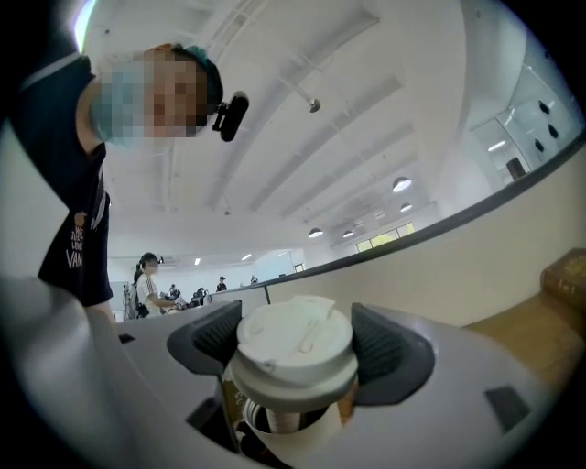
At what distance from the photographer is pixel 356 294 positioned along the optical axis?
1.344 feet

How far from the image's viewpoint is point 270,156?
2847 mm

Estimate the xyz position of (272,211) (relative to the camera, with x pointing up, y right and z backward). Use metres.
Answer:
(0.896, -0.828, -4.916)

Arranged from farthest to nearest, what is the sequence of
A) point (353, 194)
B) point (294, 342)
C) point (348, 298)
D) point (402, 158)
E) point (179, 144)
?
point (353, 194) > point (402, 158) > point (179, 144) > point (348, 298) > point (294, 342)

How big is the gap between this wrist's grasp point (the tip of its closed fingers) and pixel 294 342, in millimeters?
45

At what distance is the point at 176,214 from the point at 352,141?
16.556 ft

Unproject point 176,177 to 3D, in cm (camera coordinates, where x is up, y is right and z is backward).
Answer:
(126.3, -255.8, -230.2)

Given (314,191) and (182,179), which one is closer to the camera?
(182,179)

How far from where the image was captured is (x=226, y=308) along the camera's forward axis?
0.231ft

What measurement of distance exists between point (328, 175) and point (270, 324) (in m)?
4.196

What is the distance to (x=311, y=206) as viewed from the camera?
4910mm

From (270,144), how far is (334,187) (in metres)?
2.393

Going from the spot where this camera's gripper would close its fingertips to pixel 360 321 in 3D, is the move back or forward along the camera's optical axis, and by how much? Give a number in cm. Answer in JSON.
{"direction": "back", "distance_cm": 3.9}

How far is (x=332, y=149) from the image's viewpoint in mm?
2983

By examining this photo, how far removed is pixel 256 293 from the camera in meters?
0.823

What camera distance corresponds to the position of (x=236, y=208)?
4.214 m

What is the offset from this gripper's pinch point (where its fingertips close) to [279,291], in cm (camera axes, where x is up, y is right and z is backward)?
(-23.0, -7.2, -56.4)

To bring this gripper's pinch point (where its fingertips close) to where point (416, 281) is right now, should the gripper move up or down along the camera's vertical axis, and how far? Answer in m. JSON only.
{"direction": "down", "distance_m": 0.070}

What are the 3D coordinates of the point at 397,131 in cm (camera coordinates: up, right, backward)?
(255.8, 250.7, -243.8)

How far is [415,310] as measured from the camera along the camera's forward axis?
0.285 metres

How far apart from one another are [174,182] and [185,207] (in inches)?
45.54

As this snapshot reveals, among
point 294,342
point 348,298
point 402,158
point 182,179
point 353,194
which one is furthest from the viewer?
point 353,194

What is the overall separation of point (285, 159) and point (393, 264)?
3401 millimetres

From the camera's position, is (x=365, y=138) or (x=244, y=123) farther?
(x=365, y=138)

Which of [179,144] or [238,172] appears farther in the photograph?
[238,172]

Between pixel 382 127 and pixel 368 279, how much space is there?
3777 millimetres

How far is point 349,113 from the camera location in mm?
2163
